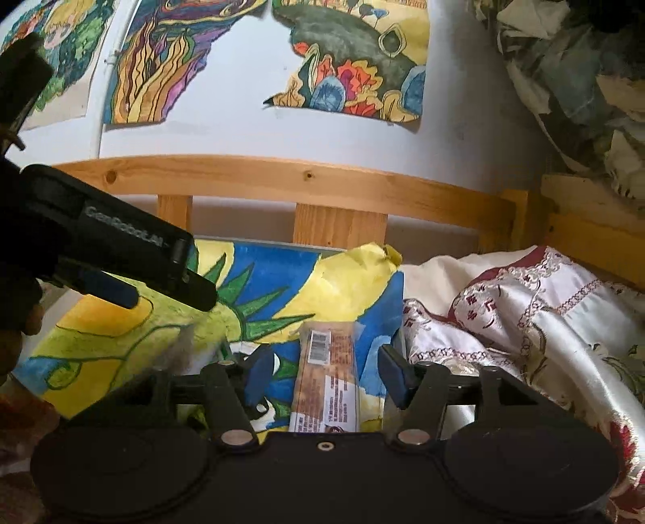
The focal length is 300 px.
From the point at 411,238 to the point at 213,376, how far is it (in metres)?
0.359

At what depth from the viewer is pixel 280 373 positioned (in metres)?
0.216

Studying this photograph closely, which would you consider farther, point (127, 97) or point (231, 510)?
point (127, 97)

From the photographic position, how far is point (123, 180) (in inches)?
13.01

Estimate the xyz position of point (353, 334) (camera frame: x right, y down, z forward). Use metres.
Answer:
(0.019, 0.040, 0.217)

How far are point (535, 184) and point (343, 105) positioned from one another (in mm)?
364

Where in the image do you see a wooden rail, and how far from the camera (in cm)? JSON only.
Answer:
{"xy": [282, 178], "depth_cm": 35.1}

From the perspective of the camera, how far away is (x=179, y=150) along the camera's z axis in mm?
390

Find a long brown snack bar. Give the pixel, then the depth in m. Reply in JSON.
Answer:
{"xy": [325, 378], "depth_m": 0.178}

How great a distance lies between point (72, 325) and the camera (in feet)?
0.761

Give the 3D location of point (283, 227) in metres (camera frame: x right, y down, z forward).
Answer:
(-0.055, -0.067, 0.383)

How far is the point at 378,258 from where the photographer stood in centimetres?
29.9

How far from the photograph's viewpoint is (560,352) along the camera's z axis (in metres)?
0.145

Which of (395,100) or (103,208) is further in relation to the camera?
(395,100)

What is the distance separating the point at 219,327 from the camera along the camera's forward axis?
0.254 m

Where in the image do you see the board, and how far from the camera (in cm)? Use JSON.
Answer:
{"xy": [342, 283], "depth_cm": 30.4}

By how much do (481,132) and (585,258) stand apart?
260mm

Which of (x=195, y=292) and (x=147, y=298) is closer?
(x=195, y=292)

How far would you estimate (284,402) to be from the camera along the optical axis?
0.192 m

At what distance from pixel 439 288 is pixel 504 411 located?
24.6 cm
